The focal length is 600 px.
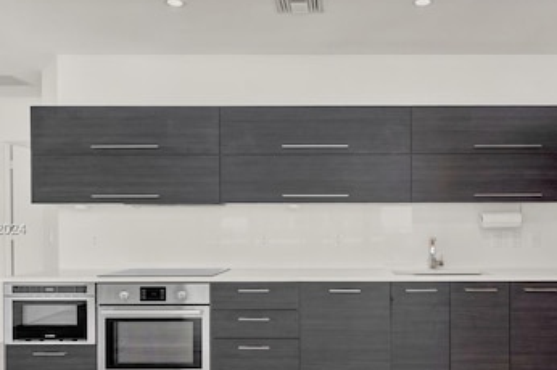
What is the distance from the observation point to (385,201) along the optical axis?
14.3 feet

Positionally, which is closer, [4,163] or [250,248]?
[250,248]

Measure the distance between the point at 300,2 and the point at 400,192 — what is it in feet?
5.05

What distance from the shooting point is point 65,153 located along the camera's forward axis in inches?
182

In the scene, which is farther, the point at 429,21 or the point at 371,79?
the point at 371,79

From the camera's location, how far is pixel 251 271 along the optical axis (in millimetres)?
4592

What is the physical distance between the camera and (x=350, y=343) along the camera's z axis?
4.03m

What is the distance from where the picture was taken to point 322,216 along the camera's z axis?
477cm

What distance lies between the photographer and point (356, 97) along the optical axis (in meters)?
4.78

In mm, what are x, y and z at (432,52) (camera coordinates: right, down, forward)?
(1212, -1037, 4674)

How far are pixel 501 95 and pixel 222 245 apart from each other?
2531mm

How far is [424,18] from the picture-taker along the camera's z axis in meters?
3.88

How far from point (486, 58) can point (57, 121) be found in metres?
3.33

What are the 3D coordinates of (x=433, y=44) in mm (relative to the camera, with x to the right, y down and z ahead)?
(1165, -1047, 4451)

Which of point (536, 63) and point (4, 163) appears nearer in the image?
point (536, 63)

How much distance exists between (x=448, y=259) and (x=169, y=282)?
215cm

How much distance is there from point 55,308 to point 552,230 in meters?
3.78

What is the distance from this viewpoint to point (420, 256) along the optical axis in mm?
4659

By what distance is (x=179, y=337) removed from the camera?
414 cm

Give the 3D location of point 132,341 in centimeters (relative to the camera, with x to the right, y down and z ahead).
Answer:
(-100, 109, 418)

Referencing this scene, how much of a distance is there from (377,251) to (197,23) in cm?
216

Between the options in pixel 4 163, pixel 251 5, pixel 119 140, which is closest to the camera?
pixel 251 5

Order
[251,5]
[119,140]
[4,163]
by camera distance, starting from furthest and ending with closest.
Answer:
[4,163] → [119,140] → [251,5]
